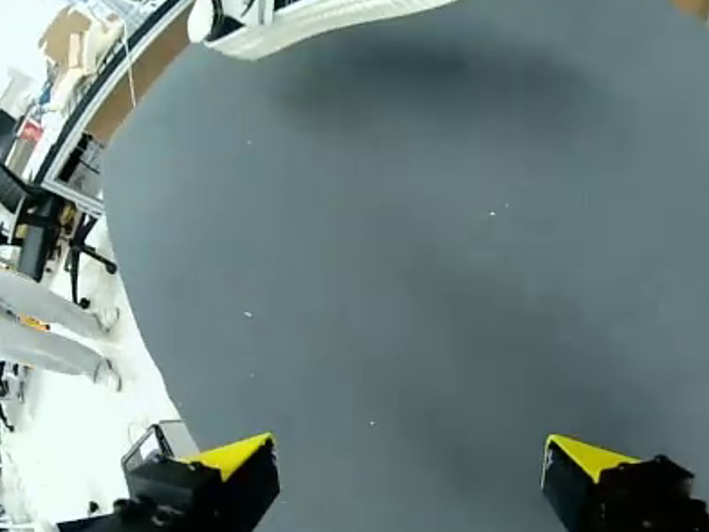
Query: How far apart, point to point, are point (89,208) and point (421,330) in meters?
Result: 1.532 metres.
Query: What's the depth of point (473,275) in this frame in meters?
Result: 0.249 metres.
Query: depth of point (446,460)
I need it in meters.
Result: 0.220 metres.
